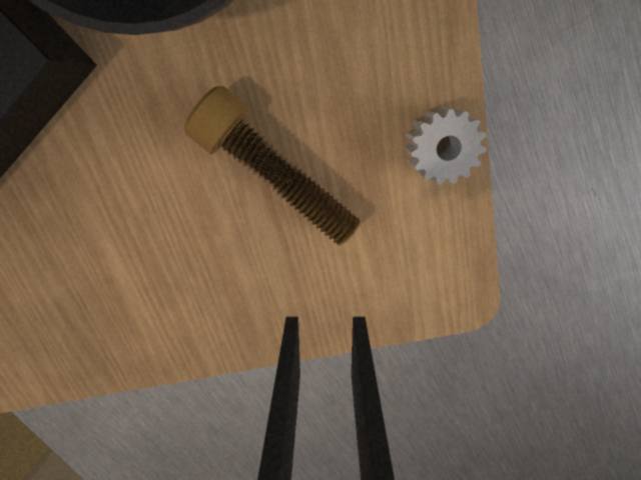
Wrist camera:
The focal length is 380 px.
Give me the range from the camera to point (x=198, y=50). Answer: approx. 15.5 cm
Length of the straight line joining the bolt located at (x=240, y=140) and the gear located at (x=456, y=150)? Answer: approx. 8.8 cm
Is the camera more than 25 cm away from the gear located at (x=456, y=150)? (Y/N) Answer: N
Need to know if point (x=552, y=328) is further from the camera than point (x=249, y=152). (Y/N) Answer: Y
Let me know whether the bolt located at (x=240, y=140) is farther from the camera than 30 cm. (Y/N) Answer: N
Which one is more distant from the lens: point (x=134, y=418) or point (x=579, y=34)? Answer: point (x=134, y=418)
How far are point (x=249, y=152) and point (x=552, y=328) from each other? Answer: approx. 17.9 cm
